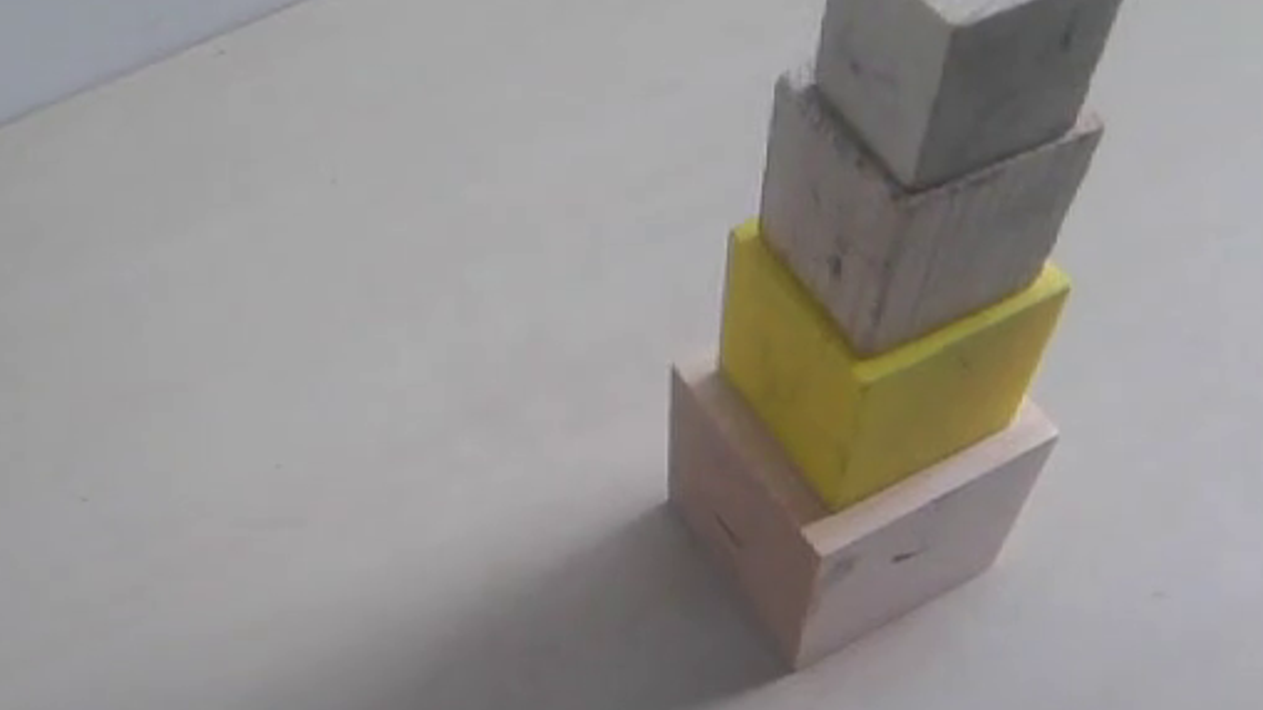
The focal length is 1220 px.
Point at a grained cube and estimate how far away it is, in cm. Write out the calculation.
Pixel: (949, 78)
Edges: (820, 86), (1088, 86)
Size in the image = 1088 - 820 = 268 px
Real size ≈ 5.5 cm
Distance = focal length * real size / size in the image = 1220 * 5.5 / 268 = 25.0 cm
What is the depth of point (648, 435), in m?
0.450
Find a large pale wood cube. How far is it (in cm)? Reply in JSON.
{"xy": [822, 574], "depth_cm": 34.0}
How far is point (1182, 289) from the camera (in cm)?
45.2
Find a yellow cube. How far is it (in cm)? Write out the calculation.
Pixel: (862, 420)
Edges: (721, 354), (1020, 398)
Size in the image = sqrt((1020 - 721)^2 + (398 - 354)^2) = 302 px
Real size ≈ 8.1 cm
Distance = focal length * real size / size in the image = 1220 * 8.1 / 302 = 32.7 cm
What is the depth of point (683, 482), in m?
0.416
